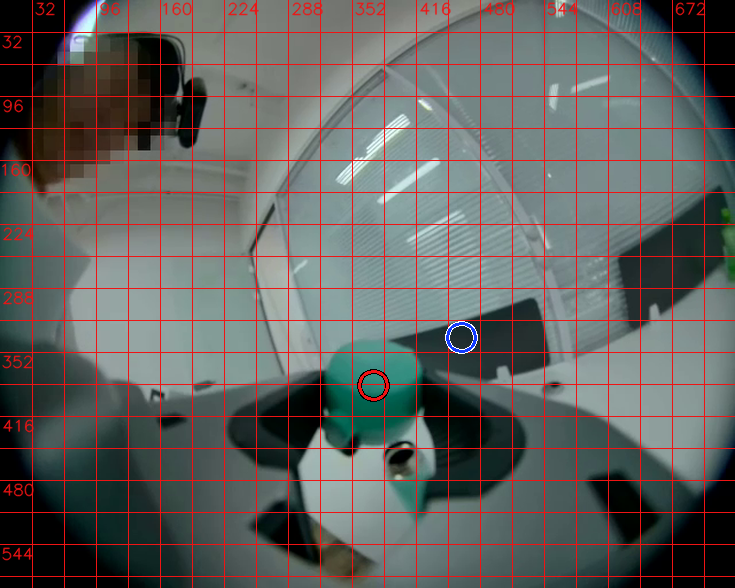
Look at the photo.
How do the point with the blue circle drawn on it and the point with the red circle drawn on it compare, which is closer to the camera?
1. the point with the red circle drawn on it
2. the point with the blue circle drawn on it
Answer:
1. the point with the red circle drawn on it
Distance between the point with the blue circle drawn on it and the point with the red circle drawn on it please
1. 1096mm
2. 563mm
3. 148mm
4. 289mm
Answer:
2. 563mm
